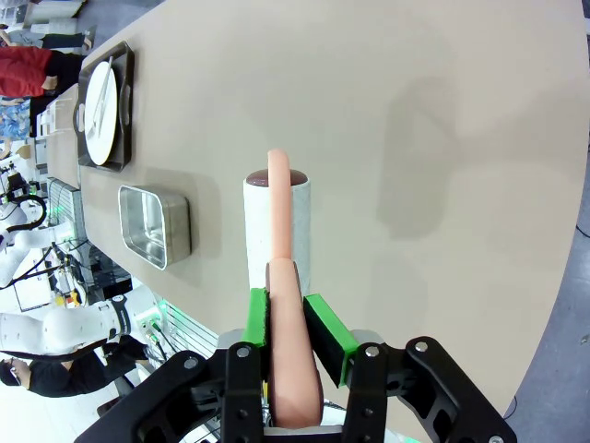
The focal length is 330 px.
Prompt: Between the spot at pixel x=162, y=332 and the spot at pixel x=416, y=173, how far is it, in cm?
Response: 95.7 cm

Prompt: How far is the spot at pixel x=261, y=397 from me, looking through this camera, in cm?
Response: 8.4 cm

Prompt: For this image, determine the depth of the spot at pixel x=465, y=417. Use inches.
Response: 2.9 in

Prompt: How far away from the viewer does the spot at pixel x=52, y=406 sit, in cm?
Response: 225.3 cm

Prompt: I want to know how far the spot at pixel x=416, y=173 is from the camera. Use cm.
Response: 29.4 cm

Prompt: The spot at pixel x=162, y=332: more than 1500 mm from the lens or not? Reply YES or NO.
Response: NO

